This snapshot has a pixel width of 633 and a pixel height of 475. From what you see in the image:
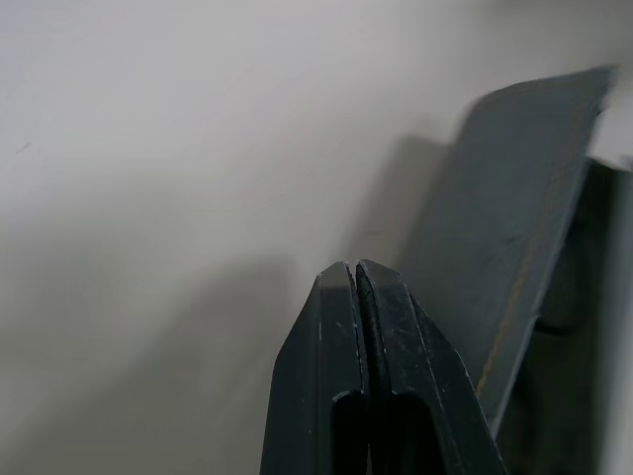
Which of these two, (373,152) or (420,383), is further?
(373,152)

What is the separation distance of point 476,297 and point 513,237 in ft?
0.058

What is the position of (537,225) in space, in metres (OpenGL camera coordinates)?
(0.052, 0.004, -0.091)

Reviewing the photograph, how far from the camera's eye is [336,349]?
0.064 meters

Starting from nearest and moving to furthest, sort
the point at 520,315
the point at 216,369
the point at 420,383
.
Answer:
1. the point at 420,383
2. the point at 520,315
3. the point at 216,369

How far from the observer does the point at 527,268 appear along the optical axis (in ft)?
0.281

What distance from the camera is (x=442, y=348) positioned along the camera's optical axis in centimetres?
6.5

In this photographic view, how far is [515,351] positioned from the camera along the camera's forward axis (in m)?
0.078

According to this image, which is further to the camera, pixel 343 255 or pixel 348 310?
pixel 343 255

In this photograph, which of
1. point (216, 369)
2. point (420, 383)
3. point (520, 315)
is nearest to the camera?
point (420, 383)

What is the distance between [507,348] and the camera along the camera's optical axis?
0.259 ft

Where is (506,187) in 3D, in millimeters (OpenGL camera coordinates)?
(52, 15, -106)

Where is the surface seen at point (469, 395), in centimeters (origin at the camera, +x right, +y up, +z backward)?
(2.3, -2.4, -5.9)

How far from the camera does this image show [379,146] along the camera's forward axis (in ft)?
0.519

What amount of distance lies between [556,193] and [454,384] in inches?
2.32

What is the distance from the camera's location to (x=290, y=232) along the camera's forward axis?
140 millimetres

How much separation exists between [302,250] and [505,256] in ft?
0.222

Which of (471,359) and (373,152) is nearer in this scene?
(471,359)

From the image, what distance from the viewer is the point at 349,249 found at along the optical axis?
13.9 cm

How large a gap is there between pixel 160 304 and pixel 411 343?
90mm

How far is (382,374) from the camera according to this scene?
0.061 m

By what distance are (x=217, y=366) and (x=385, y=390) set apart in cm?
7.4

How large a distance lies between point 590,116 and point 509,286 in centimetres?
5.3
